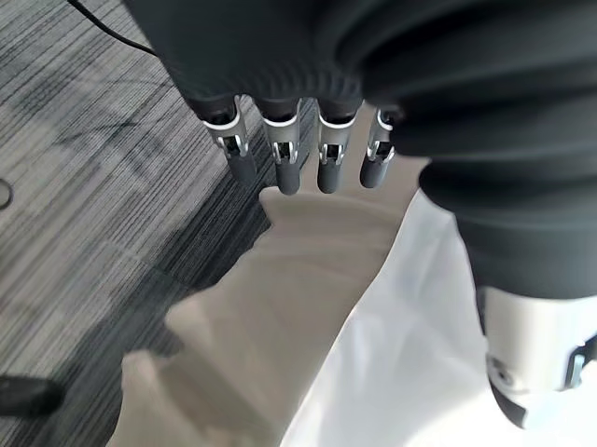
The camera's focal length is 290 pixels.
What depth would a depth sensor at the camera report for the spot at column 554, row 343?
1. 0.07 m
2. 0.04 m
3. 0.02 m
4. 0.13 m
1.
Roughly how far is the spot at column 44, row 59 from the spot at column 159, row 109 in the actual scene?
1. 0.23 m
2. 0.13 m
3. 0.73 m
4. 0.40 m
1.
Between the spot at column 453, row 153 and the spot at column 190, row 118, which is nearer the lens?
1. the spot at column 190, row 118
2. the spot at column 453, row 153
2.
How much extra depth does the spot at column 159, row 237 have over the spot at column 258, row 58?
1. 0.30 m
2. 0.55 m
2.
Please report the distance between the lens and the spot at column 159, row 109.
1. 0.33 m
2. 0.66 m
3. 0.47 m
2.
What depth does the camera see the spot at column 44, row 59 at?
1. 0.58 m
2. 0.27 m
1.
